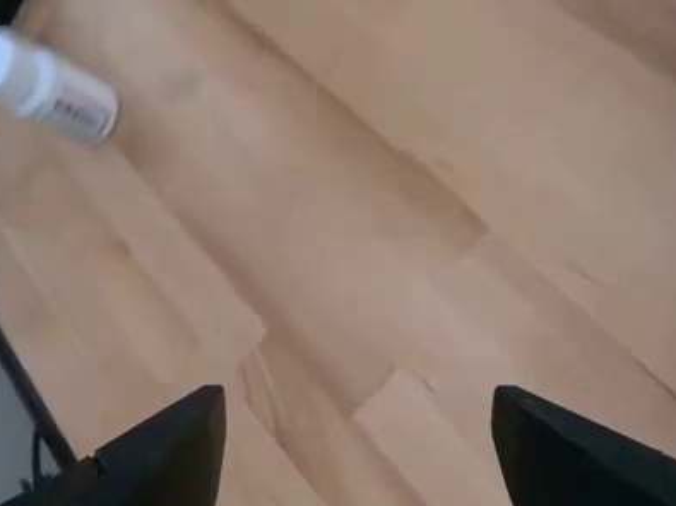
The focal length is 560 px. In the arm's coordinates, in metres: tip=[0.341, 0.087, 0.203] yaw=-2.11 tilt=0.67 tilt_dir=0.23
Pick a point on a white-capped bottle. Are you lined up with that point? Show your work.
White-capped bottle: at (17, 74)
Going straight down, the gripper lands at: (526, 382)
Gap right in the image ~ -0.301 m
Gap up in the image ~ 0.202 m
Image right, in the arm's axes = (cos(yaw), sin(yaw)) = (cos(-2.11), sin(-2.11)) = (-0.513, -0.858)
Image up, in the arm's axes = (-sin(yaw), cos(yaw)) = (0.858, -0.513)
Move = gap right * image right + gap up * image up = -0.301 * (-0.513, -0.858) + 0.202 * (0.858, -0.513) = (0.328, 0.155) m
New position = tip + move = (0.341, 0.087) + (0.328, 0.155) = (0.669, 0.242) m
Distance to move = sqrt(0.328**2 + 0.155**2) = 0.363 m
Lined up (within 0.02 m)? 0.363 >= 0.02, so no
